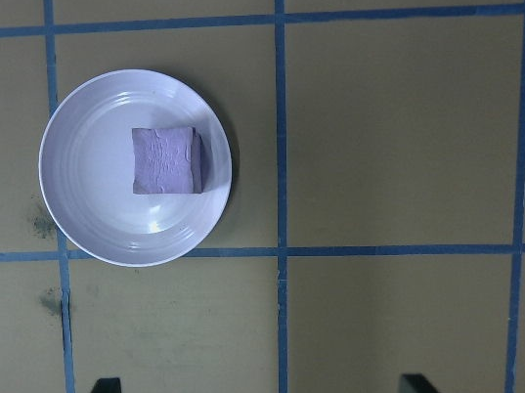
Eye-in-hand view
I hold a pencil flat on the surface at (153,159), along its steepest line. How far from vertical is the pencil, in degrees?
87°

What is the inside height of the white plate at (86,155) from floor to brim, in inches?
0.8 inches

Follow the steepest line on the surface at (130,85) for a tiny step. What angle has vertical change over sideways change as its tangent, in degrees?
38°

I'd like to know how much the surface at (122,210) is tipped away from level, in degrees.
1°

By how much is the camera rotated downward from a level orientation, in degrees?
87°

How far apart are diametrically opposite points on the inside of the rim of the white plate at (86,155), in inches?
7.4 inches

